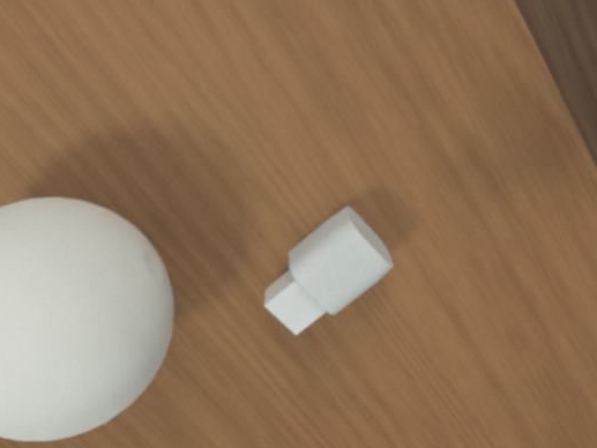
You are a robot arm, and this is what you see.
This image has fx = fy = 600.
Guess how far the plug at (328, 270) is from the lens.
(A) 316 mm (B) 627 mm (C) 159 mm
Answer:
C
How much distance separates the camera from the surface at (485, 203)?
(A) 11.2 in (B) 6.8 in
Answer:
B
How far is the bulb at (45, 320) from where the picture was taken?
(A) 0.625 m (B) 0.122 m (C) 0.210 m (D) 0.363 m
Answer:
B
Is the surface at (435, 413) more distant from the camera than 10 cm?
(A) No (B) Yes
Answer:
B
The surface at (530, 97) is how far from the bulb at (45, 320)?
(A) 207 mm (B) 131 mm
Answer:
B
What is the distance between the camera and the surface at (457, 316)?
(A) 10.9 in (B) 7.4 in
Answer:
B
